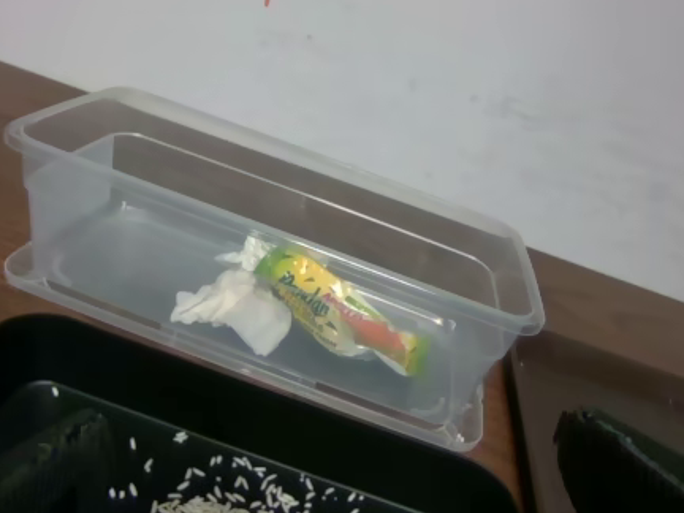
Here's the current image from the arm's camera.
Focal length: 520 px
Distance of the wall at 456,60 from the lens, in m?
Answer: 0.540 m.
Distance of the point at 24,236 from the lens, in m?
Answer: 0.375 m.
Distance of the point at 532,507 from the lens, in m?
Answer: 0.301 m.
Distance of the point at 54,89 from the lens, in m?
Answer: 0.607 m.
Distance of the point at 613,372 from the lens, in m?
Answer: 0.445 m.
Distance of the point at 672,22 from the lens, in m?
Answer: 0.496 m.
